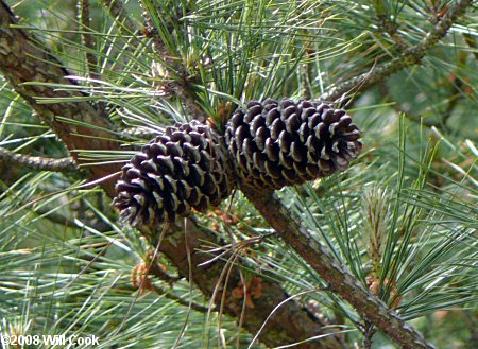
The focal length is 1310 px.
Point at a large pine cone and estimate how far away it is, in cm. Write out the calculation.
Pixel: (290, 141)
Edge pixels: (227, 144), (359, 137)
Size in pixels = sqrt((359 - 227)**2 + (144 - 137)**2) = 132 px
Physical size ~ 8.5 cm
Distance from the camera = focal length * physical size / size in pixels = 1310 * 8.5 / 132 = 84.4 cm
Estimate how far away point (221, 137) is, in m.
0.865
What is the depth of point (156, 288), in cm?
114.8
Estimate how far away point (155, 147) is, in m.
0.842
